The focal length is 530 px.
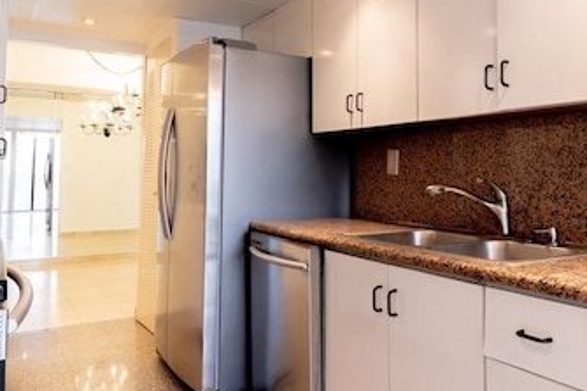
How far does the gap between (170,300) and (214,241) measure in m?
0.66

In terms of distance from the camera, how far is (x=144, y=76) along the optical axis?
15.2ft

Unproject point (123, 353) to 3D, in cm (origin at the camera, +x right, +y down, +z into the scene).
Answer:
(-107, 100, 363)

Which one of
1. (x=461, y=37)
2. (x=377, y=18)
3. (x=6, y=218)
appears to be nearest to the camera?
(x=461, y=37)

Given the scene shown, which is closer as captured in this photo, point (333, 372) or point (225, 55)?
point (333, 372)

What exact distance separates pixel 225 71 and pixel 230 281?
1.09m

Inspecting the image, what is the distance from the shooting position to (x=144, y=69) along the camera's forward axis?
15.4 feet

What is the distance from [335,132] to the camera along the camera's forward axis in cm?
286

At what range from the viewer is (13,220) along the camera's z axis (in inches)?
354

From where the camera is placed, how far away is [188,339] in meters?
2.99

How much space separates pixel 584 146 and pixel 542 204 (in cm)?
28

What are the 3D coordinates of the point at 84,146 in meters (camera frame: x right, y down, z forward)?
(-3.09, -0.76, 8.28)

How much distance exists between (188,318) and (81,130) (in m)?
6.04

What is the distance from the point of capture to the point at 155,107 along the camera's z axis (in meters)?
4.07

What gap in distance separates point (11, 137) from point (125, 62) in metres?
2.51

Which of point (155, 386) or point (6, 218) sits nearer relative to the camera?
point (155, 386)

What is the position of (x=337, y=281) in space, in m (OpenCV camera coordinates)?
(0.18, 0.33, 2.14)

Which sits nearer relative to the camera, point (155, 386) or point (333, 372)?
point (333, 372)

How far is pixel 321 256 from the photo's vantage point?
2.25 metres

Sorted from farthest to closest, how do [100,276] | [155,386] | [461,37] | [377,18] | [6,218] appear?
1. [6,218]
2. [100,276]
3. [155,386]
4. [377,18]
5. [461,37]

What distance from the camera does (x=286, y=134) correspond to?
296cm

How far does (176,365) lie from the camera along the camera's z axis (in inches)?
124

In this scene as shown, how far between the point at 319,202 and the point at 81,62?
494 centimetres
